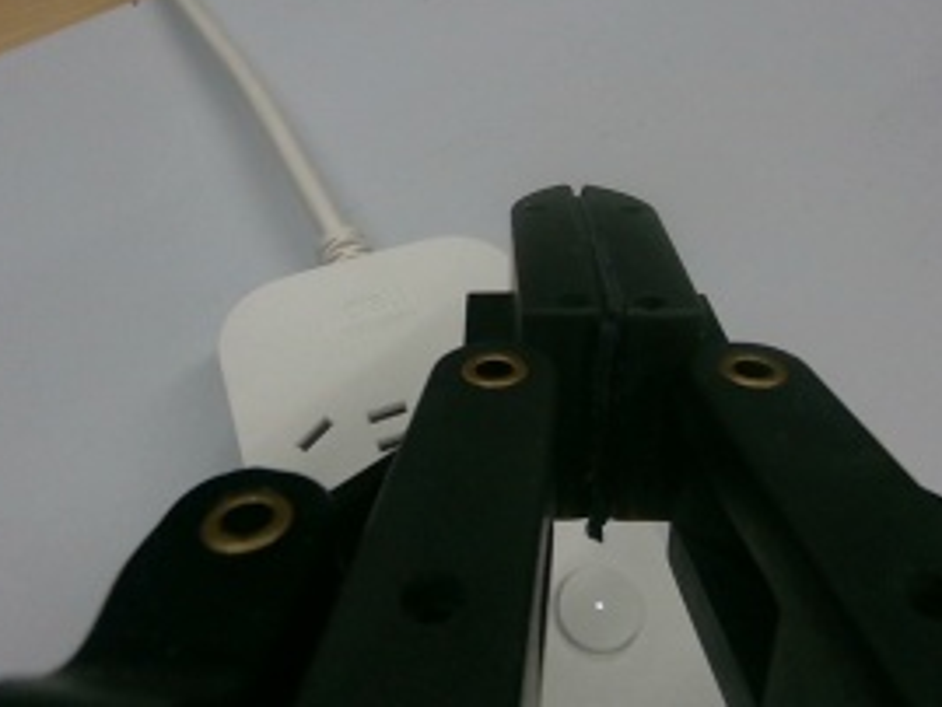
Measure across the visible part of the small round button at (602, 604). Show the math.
True span ≈ 1.4 cm
Edge pixels: (575, 641), (625, 574)
Span in pixels = √((625 - 575)² + (641 - 574)²) = 84 px
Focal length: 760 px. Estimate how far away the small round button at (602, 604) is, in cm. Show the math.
Depth = focal length × true span / span in pixels = 760 × 1.4 / 84 = 12.7 cm
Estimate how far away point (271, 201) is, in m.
0.22
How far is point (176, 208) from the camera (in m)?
0.22
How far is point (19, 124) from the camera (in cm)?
23.3
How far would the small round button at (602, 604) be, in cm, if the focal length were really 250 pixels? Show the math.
Depth = focal length × true span / span in pixels = 250 × 1.4 / 84 = 4.2 cm
